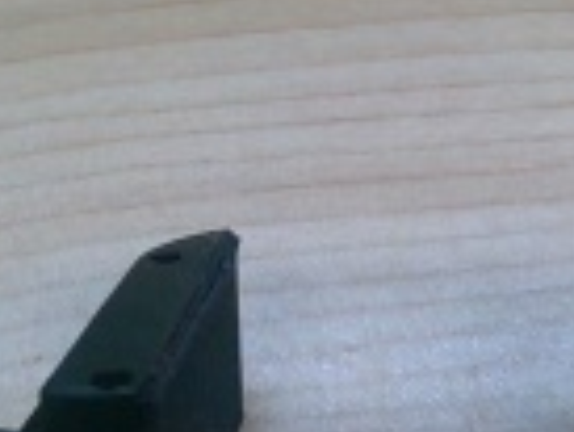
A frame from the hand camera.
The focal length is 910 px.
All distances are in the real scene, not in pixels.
dist the spot at (236, 52) to the spot at (433, 358)	5.9 cm.
the spot at (245, 413) depth from viewpoint	11.2 cm.
farthest of the spot at (282, 236) and the spot at (454, 10)	The spot at (454, 10).
the spot at (282, 236) / the spot at (454, 10) distance	5.1 cm.
more distant of the spot at (236, 52) / the spot at (433, 358)	The spot at (236, 52).
camera-to-spot at (232, 144) distance	13.4 cm.
